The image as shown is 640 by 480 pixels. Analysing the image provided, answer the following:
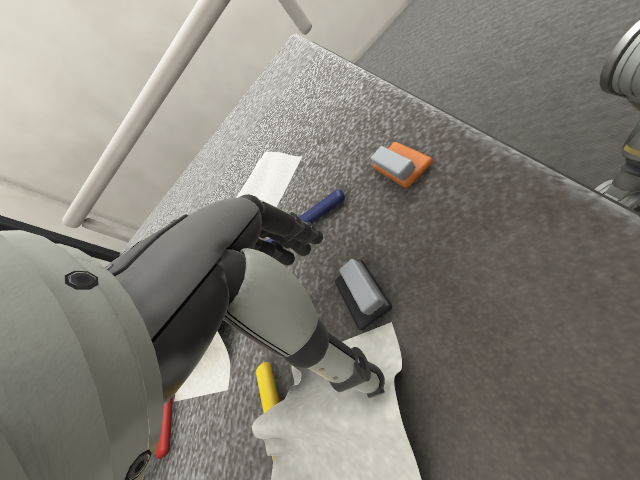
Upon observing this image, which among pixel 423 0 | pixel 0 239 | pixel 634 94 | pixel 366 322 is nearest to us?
pixel 0 239

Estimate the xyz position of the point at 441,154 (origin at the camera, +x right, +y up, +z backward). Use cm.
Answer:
(8.9, 6.3, -18.1)

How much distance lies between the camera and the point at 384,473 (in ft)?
0.387

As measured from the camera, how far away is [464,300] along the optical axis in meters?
0.135

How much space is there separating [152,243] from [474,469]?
0.154 metres

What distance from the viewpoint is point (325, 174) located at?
26.3 cm

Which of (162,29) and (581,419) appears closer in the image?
(581,419)

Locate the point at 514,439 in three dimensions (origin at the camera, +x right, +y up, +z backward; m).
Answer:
(0.081, -0.083, -0.103)

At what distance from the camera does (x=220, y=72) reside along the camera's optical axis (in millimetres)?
1687

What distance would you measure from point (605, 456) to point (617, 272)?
6.9 centimetres

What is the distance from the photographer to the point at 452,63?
1.241 meters

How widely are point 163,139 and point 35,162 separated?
847mm

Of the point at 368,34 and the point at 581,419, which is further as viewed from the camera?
the point at 368,34

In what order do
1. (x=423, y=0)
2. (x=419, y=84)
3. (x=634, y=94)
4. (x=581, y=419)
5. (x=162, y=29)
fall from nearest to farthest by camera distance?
(x=581, y=419), (x=634, y=94), (x=419, y=84), (x=162, y=29), (x=423, y=0)

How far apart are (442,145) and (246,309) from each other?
18.2 centimetres

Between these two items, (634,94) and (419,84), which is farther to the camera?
(419,84)

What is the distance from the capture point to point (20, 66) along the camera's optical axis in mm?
1405

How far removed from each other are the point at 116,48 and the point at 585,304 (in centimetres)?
222.1

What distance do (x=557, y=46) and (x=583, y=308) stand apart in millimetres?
1367

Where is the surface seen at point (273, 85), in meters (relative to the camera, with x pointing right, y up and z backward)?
(-0.093, 0.311, -0.499)

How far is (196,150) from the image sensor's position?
1982 mm

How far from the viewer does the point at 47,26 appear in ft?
4.382

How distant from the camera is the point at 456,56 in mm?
1243
